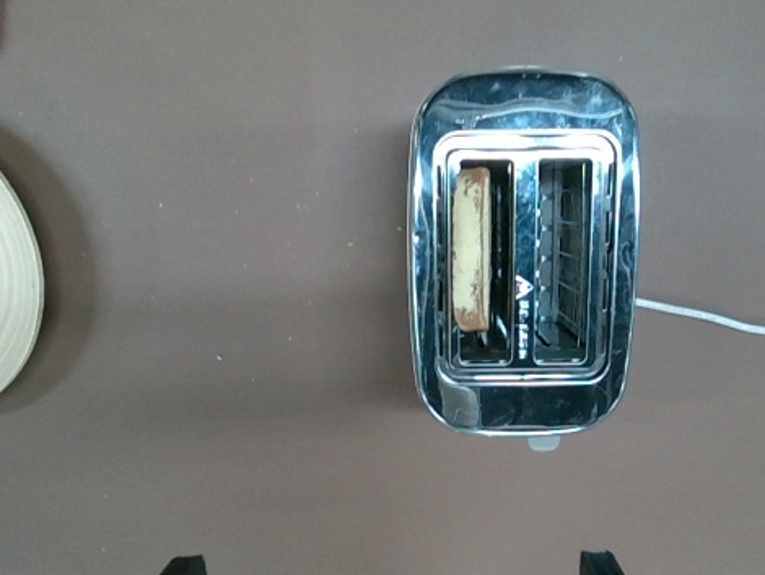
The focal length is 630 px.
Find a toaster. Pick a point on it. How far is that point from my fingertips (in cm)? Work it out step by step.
Where the fingertips would meet: pixel (395, 564), depth ≈ 16.4 cm
Toaster: pixel (524, 153), depth ≈ 40.6 cm
Forward = object depth - fingertip depth = 40.6 - 16.4 = 24.2 cm
Right of the fingertips ≈ 6.8 cm
Down from the fingertips ≈ -17.6 cm
Straight-line distance = sqrt(forward^2 + right^2 + down^2) = sqrt(24.2^2 + 6.8^2 + (-17.6)^2) = 30.7 cm
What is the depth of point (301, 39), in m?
0.562
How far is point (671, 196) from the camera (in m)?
0.587
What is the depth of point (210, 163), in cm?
58.4
